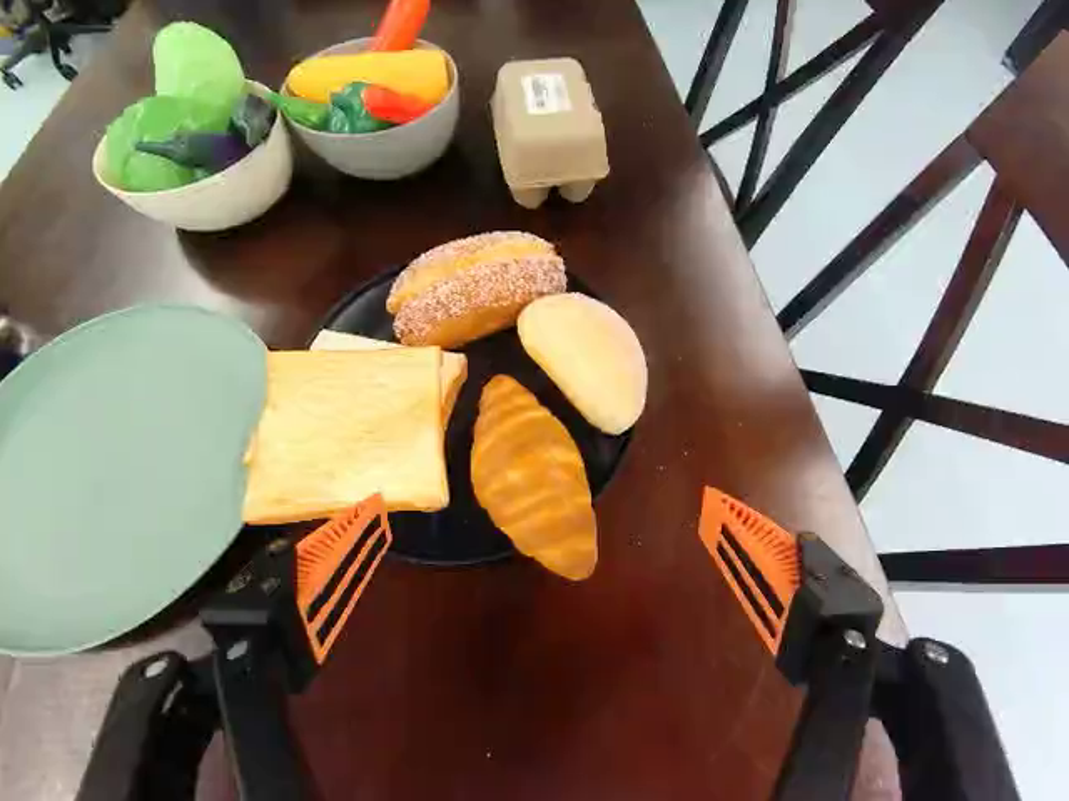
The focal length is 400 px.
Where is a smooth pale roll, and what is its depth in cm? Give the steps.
Position in the image: (585, 346)
Opposite edges: (542, 298), (642, 412)
Size in pixels = sqrt((642 - 542)^2 + (412 - 298)^2) = 152 px
Actual size ≈ 10.4 cm
Distance from the camera = focal length * actual size / size in pixels = 400 * 10.4 / 152 = 27.4 cm
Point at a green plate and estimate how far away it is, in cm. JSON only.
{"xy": [127, 418], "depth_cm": 29.1}
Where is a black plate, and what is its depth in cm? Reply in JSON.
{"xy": [458, 534], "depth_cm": 25.7}
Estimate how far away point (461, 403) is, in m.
0.300
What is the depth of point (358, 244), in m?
0.372
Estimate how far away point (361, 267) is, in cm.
36.1
